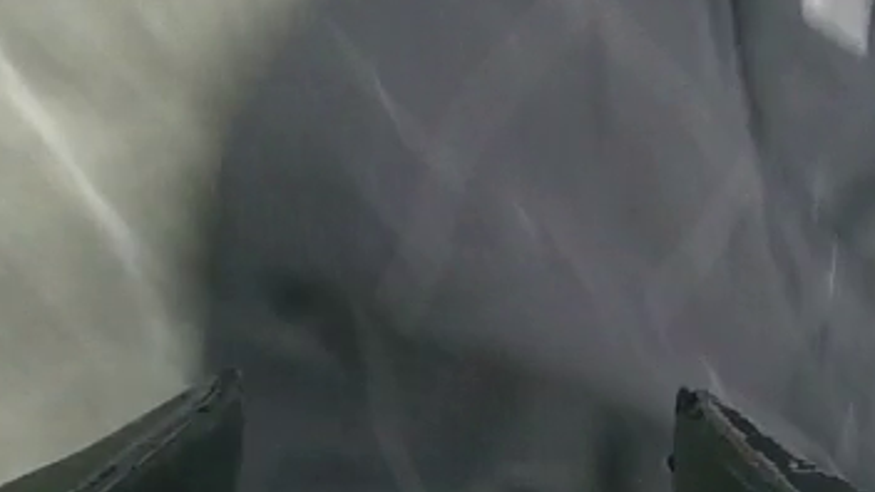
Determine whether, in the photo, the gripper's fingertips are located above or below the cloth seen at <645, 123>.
Below.
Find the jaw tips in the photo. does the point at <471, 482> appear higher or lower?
Lower.
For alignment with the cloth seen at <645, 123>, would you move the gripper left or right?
Right.
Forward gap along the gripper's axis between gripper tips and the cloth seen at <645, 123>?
0.190 m.
